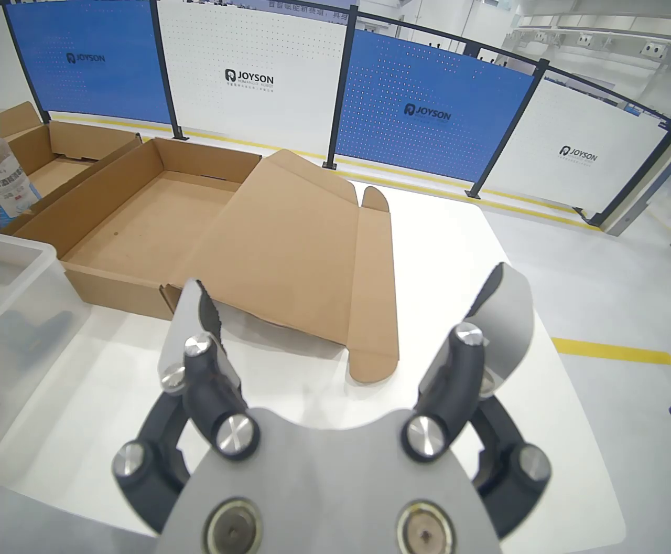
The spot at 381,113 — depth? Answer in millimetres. ~2122 millimetres
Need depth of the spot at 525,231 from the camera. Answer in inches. ~84.2 inches
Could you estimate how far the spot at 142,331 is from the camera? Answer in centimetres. ~27.4 centimetres
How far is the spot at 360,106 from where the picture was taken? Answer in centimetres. ~210.1 centimetres
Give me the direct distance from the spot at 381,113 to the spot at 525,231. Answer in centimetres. ~161.7 centimetres
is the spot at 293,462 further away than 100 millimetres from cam no
